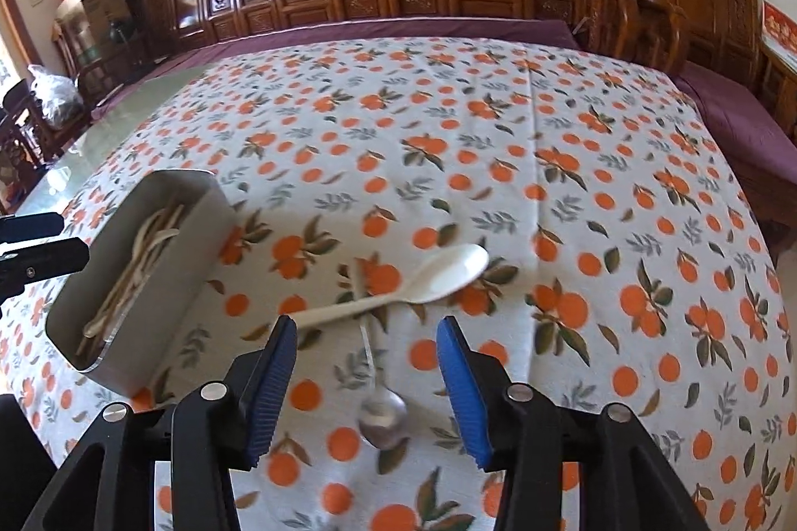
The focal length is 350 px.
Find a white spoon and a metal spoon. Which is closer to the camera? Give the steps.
White spoon: pixel (454, 267), depth ≈ 23.0 cm
Metal spoon: pixel (382, 410), depth ≈ 18.8 cm
Comparison: 18.8 < 23.0
Answer: metal spoon
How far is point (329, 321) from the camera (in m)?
0.235
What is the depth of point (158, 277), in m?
0.227
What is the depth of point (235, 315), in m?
0.251
